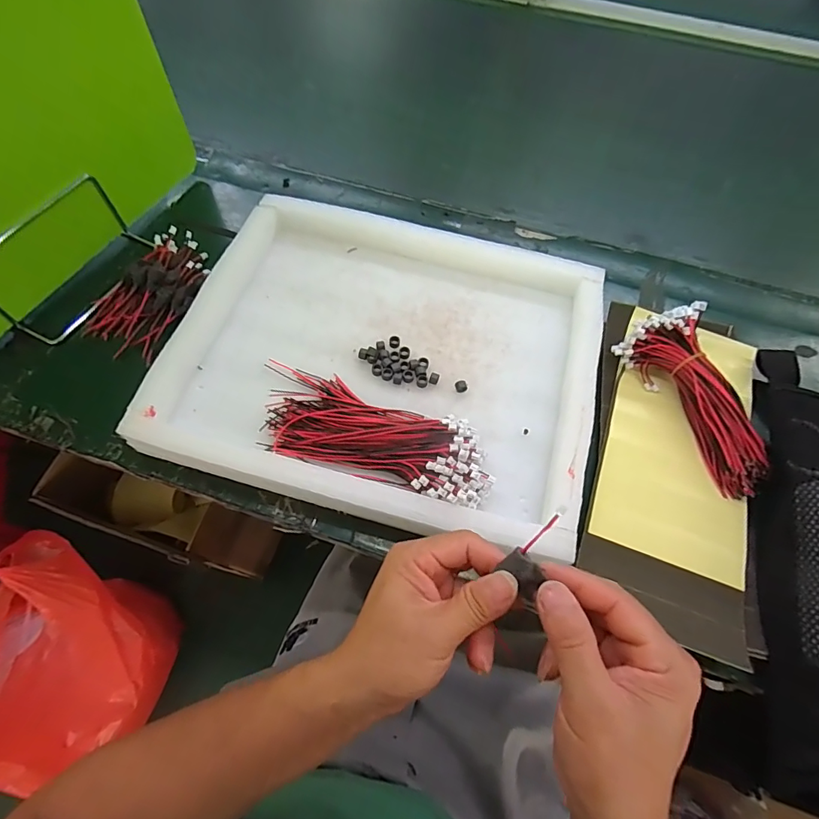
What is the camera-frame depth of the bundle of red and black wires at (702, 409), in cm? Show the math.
Opposite edges: (647, 317), (766, 472)
Actual size across the view ≈ 17.3 cm
Size in the image = √((766 - 647)² + (472 - 317)²) = 195 px
Focal length ≈ 460 px
Depth = focal length × actual size / size in the image = 460 × 17.3 / 195 = 40.8 cm
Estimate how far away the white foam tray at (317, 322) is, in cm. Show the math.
Opposite edges: (133, 397), (582, 500)
Actual size across the view ≈ 41.6 cm
Size in the image = √((582 - 133)² + (500 - 397)²) = 461 px
Depth = focal length × actual size / size in the image = 460 × 41.6 / 461 = 41.5 cm
